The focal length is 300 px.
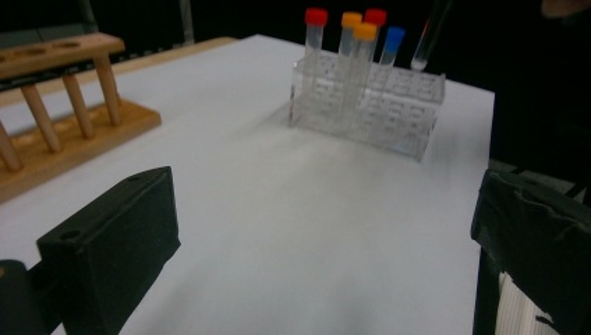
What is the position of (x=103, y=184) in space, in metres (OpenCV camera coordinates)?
(-0.161, 0.014, 0.253)

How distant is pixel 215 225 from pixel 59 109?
0.269 m

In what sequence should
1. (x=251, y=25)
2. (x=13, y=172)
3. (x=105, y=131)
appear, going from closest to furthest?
(x=13, y=172) < (x=105, y=131) < (x=251, y=25)

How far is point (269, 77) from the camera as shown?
490 millimetres

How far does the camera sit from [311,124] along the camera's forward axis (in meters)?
0.350

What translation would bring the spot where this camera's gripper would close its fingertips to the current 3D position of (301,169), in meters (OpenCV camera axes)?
(-0.004, -0.006, 0.182)

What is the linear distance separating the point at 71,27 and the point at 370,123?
1746 mm

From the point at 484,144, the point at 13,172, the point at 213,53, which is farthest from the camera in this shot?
the point at 213,53

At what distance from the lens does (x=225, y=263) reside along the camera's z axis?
20.3 centimetres

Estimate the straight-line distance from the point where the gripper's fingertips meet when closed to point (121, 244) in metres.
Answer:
0.069

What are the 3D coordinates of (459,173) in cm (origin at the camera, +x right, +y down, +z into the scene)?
(17.0, 0.6, 31.2)

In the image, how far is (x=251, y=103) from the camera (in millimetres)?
406

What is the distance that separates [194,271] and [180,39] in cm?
272.2

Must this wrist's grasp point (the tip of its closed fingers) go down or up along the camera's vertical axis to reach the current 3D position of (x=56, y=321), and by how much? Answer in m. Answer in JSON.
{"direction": "down", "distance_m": 0.021}

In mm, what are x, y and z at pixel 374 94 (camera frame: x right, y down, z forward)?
(79, -74, 304)

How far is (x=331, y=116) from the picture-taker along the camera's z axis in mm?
335

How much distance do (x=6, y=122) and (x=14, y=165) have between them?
0.131 metres

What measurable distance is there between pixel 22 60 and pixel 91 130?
0.070 meters

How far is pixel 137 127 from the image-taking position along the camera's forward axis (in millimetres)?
314

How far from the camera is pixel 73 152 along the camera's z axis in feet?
0.863

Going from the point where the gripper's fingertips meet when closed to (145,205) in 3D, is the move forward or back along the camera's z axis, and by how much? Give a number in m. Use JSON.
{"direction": "back", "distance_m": 0.042}

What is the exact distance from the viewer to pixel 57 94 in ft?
1.252

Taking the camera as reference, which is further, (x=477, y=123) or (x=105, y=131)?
(x=477, y=123)

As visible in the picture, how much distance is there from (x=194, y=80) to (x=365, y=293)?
390mm

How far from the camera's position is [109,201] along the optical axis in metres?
0.066

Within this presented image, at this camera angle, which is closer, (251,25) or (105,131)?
(105,131)

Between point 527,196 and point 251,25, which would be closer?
point 527,196
